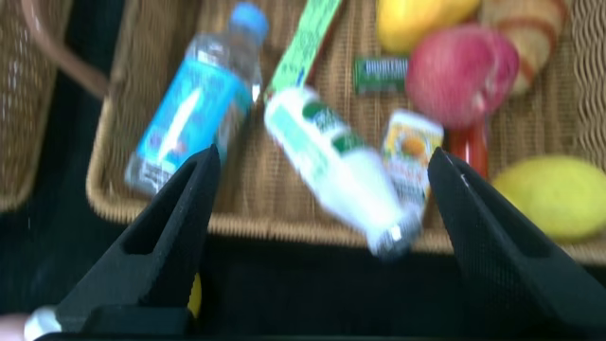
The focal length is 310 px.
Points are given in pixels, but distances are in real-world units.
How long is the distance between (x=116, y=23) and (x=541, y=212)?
16.15 inches

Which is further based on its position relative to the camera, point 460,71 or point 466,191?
point 460,71

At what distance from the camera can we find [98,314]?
63 mm

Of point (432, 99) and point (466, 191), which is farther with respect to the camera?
point (432, 99)

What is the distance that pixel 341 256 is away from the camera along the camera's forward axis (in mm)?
262

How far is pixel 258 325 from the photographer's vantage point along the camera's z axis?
0.833 feet

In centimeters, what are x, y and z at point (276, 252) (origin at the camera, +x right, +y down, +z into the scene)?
(-2.1, 6.8, 26.5)

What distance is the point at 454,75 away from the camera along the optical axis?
202 mm

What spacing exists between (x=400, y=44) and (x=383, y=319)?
8.95 inches

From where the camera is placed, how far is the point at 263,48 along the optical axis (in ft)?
0.97

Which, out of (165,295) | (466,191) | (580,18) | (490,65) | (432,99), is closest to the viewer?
(165,295)

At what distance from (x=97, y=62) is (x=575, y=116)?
1.491ft

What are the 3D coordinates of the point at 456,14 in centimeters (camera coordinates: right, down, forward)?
(12.4, -12.6, 24.2)

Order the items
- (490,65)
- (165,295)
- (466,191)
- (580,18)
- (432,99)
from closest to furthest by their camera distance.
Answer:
(165,295) < (466,191) < (490,65) < (432,99) < (580,18)

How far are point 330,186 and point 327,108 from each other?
6.8 centimetres

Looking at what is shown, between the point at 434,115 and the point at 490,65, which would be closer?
the point at 490,65

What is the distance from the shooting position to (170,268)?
0.08 meters

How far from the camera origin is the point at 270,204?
0.27m

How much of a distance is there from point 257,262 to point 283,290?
32 millimetres

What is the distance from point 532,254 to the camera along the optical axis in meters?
0.08

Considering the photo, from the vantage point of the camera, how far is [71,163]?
287 mm

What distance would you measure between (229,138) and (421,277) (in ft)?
0.64

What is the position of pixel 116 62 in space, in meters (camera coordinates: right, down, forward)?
(-0.138, -0.083, 0.228)
